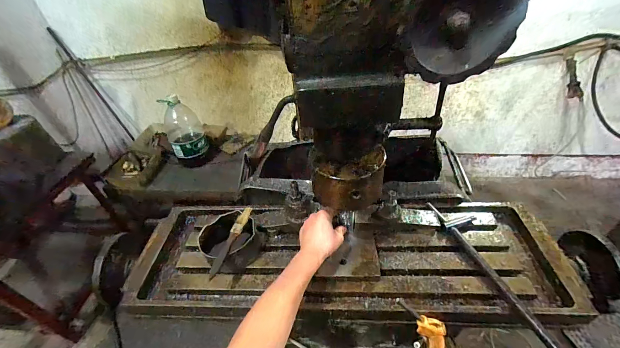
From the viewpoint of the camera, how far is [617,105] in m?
1.525

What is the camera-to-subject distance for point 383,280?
0.510 metres

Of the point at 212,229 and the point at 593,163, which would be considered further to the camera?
the point at 593,163

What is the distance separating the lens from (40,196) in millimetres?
1269

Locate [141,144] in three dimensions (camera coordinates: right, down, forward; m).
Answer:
(-0.997, -0.178, 1.687)

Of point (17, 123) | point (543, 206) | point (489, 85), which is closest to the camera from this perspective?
point (17, 123)

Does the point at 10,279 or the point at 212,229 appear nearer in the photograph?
the point at 212,229

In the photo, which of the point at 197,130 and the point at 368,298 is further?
the point at 197,130

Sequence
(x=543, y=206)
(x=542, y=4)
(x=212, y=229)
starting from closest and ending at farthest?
(x=212, y=229)
(x=542, y=4)
(x=543, y=206)

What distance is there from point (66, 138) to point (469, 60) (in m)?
2.213

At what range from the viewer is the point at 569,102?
1485mm

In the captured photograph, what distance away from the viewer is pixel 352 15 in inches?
10.99

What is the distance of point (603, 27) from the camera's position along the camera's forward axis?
126.0 cm

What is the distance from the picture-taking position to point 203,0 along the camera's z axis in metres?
1.329

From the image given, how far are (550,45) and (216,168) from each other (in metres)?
1.777

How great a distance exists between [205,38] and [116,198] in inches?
40.19

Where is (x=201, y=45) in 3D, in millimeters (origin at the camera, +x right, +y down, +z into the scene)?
(-580, -690, 1523)

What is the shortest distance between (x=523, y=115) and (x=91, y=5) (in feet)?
8.010

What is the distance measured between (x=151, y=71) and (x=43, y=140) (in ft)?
2.335

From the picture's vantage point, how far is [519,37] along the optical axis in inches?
54.95

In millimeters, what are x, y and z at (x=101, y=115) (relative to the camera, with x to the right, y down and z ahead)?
(-1354, -378, 1843)

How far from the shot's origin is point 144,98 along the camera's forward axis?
1816mm

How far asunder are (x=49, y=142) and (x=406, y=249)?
1.518 metres
